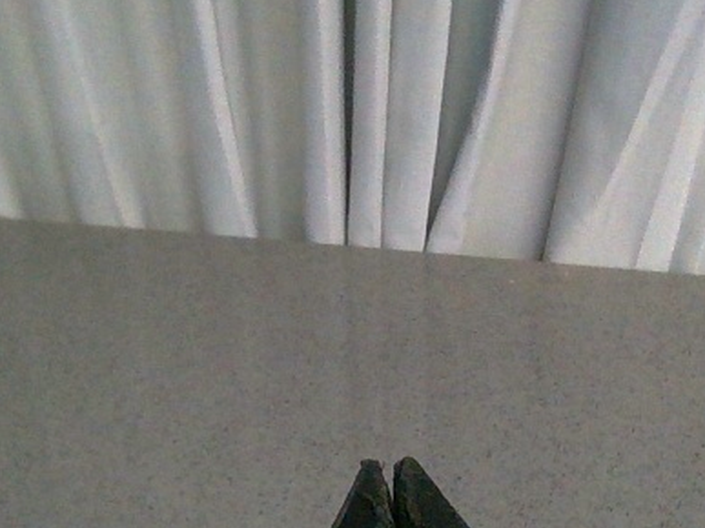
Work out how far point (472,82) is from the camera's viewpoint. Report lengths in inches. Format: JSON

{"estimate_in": 22.7}

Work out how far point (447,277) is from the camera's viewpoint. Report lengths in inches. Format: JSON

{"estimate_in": 24.6}

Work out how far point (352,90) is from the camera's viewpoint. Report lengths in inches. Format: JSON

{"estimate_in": 24.2}

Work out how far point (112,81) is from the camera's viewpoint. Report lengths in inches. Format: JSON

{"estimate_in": 26.2}

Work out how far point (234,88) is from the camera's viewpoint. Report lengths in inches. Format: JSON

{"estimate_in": 25.1}

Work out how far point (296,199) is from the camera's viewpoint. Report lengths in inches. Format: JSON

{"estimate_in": 27.1}

